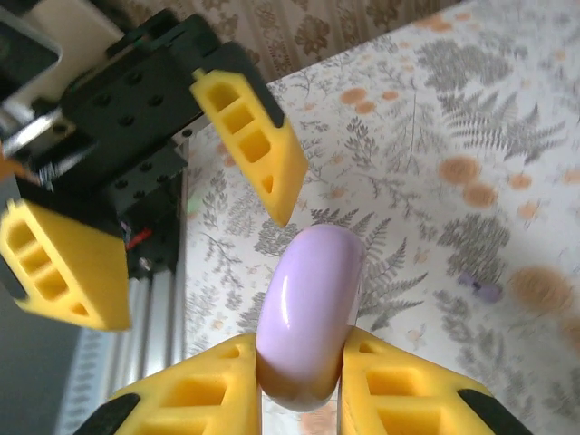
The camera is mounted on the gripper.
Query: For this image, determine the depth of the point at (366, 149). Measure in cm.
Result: Approximately 43.9 centimetres
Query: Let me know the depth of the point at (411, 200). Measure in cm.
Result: Approximately 36.8 centimetres
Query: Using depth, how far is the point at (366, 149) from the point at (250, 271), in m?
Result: Approximately 0.206 metres
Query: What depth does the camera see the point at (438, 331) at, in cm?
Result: Approximately 27.8 centimetres
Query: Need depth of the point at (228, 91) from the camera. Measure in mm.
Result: Approximately 138 millimetres
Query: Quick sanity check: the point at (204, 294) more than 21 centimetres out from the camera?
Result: Yes
